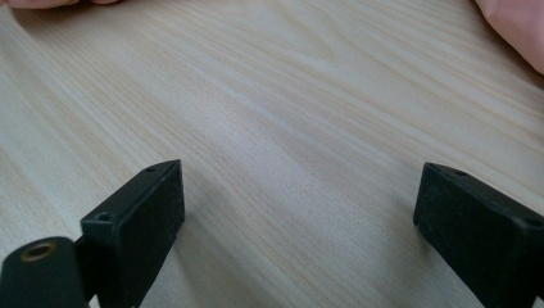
farther item, the spot at x=167, y=282 vs the spot at x=127, y=39: the spot at x=127, y=39
est. distance the spot at x=127, y=39 to the spot at x=307, y=50: 9.5 cm
farther one between the spot at x=297, y=118 and the spot at x=307, y=50: the spot at x=307, y=50
which farther the spot at x=100, y=158 or the spot at x=465, y=41: the spot at x=465, y=41
the spot at x=300, y=76 distance to camera: 13.5 cm
the spot at x=465, y=41–the spot at x=167, y=282 distance: 18.0 cm
